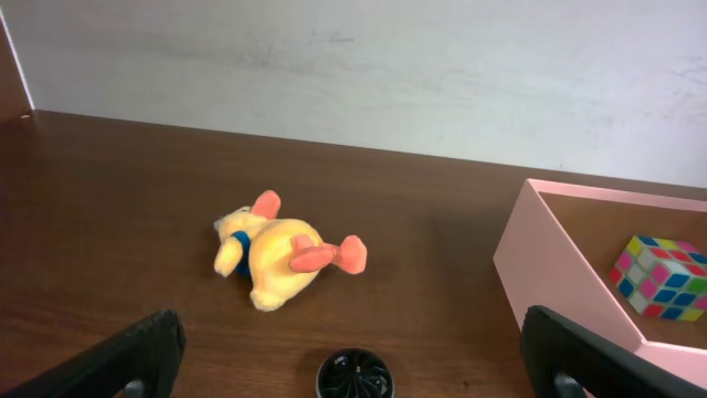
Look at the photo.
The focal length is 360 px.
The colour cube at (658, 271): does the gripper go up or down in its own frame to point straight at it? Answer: down
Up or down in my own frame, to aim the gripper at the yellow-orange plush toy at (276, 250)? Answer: down
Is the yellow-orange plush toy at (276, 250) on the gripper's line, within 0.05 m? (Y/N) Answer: N
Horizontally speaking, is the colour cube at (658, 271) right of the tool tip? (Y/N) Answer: Y
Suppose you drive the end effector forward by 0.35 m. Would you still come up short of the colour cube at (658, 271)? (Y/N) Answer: N
